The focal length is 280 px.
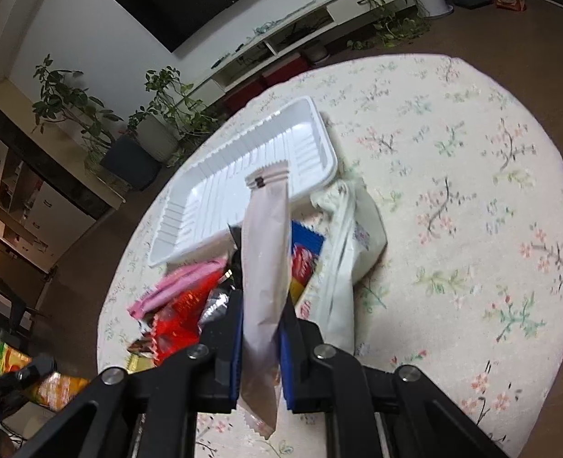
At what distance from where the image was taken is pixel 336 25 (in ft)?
5.12

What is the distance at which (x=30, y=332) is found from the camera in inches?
100.97

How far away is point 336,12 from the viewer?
57.47 inches

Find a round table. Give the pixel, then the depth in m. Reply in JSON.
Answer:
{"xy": [485, 230], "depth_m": 0.152}

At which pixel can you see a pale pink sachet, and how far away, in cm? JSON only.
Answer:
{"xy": [265, 275], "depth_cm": 9.2}

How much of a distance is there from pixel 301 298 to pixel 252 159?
0.922 feet

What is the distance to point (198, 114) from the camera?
1.92 metres

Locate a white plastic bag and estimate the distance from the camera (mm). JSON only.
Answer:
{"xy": [343, 248], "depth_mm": 169}

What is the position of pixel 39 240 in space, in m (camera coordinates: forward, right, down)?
(2.969, -3.514, 0.179)

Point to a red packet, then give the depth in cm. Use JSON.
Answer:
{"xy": [179, 317], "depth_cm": 21.1}

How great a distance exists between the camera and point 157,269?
40.2 centimetres

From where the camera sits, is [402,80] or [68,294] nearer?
[402,80]

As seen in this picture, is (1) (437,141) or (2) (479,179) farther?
(1) (437,141)

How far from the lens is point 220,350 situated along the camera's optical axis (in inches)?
3.01

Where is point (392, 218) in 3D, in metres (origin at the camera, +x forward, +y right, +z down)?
(0.206, 0.087, -0.008)

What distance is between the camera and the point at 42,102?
1550 mm

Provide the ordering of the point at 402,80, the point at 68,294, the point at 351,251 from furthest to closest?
the point at 68,294 > the point at 402,80 > the point at 351,251

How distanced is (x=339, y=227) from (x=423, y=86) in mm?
231

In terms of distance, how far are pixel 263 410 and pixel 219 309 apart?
0.12 m

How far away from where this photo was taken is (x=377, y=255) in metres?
0.19

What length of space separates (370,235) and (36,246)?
4.71 m
